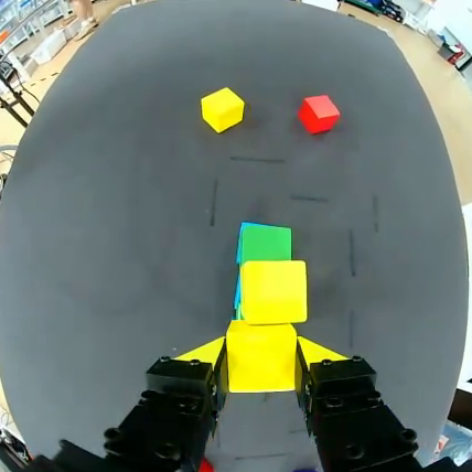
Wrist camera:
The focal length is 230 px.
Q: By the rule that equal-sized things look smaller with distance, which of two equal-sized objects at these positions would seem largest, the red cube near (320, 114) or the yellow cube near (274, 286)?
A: The yellow cube
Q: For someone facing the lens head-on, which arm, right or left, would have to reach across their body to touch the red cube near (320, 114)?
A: Right
